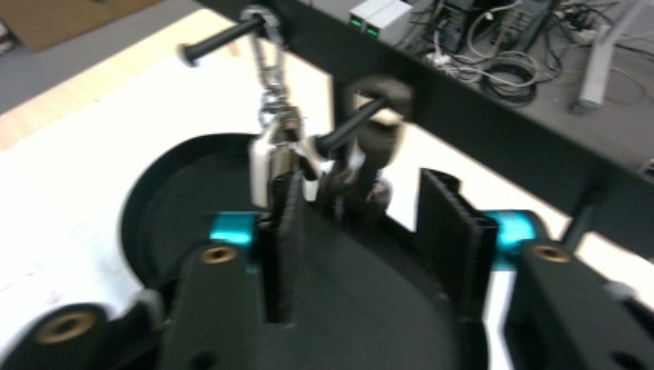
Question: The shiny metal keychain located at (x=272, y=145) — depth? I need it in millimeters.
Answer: 182

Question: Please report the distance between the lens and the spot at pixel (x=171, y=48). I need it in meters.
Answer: 0.443

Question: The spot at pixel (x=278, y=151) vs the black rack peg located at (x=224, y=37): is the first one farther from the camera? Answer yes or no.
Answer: yes

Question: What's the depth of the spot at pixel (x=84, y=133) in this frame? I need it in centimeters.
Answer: 34.3

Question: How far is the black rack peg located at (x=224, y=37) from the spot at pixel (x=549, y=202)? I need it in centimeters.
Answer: 12.4

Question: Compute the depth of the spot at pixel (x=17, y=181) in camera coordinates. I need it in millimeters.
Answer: 312

